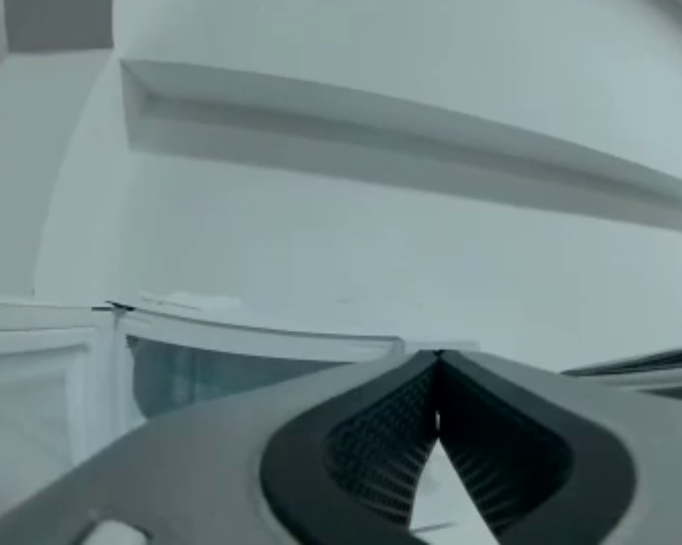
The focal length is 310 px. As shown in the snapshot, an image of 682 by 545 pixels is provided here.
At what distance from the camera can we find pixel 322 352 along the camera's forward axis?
0.37m

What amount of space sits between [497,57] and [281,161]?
2.097ft

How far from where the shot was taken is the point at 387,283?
0.73m

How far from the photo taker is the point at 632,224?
0.77 meters

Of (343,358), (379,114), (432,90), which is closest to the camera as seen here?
(343,358)

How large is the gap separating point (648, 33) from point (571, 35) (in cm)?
75.5

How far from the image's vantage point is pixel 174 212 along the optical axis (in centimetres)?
71.9

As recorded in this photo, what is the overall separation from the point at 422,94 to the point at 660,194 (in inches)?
43.97

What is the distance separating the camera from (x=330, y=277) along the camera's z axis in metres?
0.72

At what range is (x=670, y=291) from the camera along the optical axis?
2.492 feet

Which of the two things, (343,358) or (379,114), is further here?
(379,114)

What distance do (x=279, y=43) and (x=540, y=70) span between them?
2.354 feet

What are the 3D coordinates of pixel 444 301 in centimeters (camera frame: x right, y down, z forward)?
(24.7, 7.8, 73.0)

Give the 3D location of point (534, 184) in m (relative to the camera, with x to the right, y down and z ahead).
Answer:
(0.567, -0.252, 0.759)

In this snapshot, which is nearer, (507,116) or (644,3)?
(507,116)

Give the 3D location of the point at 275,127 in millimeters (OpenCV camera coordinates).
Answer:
(-179, -354, 738)

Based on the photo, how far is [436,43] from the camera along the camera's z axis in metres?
0.60

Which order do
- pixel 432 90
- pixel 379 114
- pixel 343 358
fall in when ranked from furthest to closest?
pixel 379 114 > pixel 432 90 > pixel 343 358

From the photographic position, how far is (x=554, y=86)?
0.62 metres

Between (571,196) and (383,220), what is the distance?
2.049 ft

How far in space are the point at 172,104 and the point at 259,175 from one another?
0.32 meters

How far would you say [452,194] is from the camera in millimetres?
747
